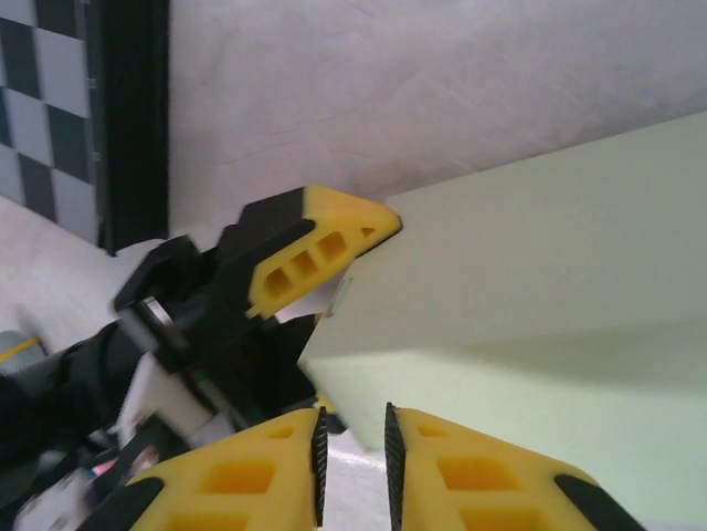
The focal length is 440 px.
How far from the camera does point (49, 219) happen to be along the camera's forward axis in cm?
29.5

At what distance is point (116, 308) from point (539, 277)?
0.132m

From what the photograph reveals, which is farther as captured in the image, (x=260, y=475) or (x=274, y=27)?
(x=274, y=27)

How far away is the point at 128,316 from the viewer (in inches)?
5.74

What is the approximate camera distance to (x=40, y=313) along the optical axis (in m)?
0.439

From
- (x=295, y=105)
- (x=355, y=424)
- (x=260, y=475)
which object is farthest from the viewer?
(x=295, y=105)

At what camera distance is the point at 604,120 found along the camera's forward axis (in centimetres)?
16.3

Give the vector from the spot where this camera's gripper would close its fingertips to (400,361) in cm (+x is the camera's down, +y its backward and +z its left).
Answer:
(-1.1, -1.9, -1.2)

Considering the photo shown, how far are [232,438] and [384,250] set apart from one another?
0.097 metres

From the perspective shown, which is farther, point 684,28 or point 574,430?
point 684,28

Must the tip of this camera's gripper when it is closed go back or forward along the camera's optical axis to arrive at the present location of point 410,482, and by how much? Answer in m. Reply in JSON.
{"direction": "back", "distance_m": 0.031}

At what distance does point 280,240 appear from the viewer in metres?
0.149

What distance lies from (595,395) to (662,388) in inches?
0.49

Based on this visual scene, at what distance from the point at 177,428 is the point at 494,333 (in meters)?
0.097

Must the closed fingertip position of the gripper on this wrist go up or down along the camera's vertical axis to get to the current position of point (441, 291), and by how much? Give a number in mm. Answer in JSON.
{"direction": "up", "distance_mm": 28}

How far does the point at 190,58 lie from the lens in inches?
9.68

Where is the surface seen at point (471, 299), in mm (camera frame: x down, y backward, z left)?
(8, -115, -32)

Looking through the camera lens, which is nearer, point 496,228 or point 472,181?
point 496,228

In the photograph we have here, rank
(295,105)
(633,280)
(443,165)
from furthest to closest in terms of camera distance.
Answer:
(295,105)
(443,165)
(633,280)

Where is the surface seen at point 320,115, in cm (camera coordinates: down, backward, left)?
(-7.6, -21.9, 1.4)

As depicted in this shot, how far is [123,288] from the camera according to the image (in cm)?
15.4

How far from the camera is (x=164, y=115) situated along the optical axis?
0.265 metres

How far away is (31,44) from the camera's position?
24.5 cm

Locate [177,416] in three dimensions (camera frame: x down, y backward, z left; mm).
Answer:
(50, -145, 58)

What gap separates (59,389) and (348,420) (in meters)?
0.124

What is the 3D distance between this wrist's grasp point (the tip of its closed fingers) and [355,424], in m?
0.044
